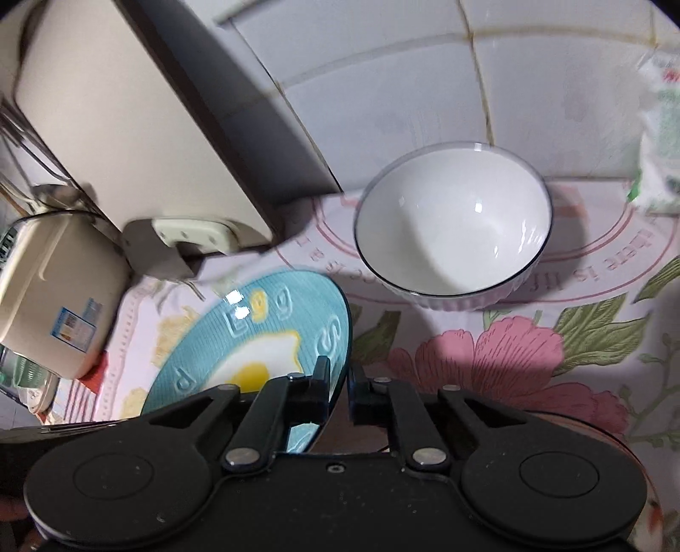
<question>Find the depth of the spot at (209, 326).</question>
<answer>Approximately 9.1 inches.</answer>
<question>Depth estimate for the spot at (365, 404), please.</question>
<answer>Depth: 3.6 inches.</answer>
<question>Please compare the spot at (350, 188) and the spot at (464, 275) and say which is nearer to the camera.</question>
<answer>It looks like the spot at (464, 275) is nearer.</answer>
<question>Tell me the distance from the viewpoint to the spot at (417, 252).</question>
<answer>The depth is 8.6 inches.</answer>
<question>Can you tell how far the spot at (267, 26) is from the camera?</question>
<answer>It's roughly 6.4 inches from the lens.</answer>
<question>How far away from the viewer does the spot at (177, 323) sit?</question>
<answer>The spot at (177, 323) sits about 12.5 inches away.</answer>
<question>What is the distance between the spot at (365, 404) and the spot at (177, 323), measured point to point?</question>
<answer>Straight line: 11.5 inches.</answer>
